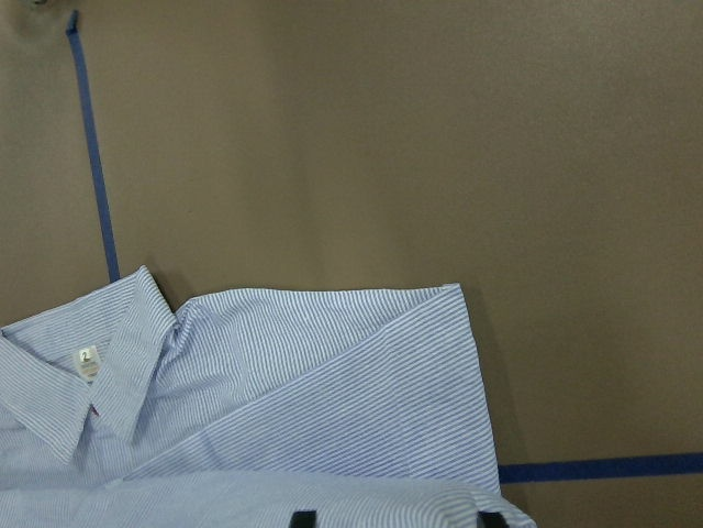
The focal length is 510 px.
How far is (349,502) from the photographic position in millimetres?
215

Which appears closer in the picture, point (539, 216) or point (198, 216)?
point (539, 216)

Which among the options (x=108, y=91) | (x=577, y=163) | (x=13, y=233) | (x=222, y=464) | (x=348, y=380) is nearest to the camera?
(x=577, y=163)

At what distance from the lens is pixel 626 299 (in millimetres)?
251

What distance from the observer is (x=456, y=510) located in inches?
7.69

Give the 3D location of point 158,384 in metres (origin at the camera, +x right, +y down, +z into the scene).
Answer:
(-0.130, 0.082, 0.340)

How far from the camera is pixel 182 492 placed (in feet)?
0.980

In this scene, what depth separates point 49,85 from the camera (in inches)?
15.00

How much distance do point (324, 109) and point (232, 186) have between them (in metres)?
0.078

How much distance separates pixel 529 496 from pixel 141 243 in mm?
290

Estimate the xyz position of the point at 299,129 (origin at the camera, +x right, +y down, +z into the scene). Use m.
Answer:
(-0.033, -0.081, 0.311)

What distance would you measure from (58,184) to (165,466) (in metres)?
0.220

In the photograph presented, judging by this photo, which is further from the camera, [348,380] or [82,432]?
[82,432]

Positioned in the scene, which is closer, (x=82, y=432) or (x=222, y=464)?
(x=222, y=464)

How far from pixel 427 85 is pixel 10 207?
13.19 inches

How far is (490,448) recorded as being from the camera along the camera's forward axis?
10.53 inches

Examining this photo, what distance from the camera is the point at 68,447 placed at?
360 mm

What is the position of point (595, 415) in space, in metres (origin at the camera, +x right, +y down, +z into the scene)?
(0.123, 0.077, 0.256)

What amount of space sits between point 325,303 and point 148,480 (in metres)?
0.171

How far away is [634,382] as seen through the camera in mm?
250

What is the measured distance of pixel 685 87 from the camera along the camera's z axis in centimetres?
24.1

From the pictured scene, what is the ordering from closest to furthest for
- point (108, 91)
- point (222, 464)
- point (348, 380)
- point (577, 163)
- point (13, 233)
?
1. point (577, 163)
2. point (348, 380)
3. point (222, 464)
4. point (108, 91)
5. point (13, 233)

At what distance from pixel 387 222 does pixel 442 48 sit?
0.329ft
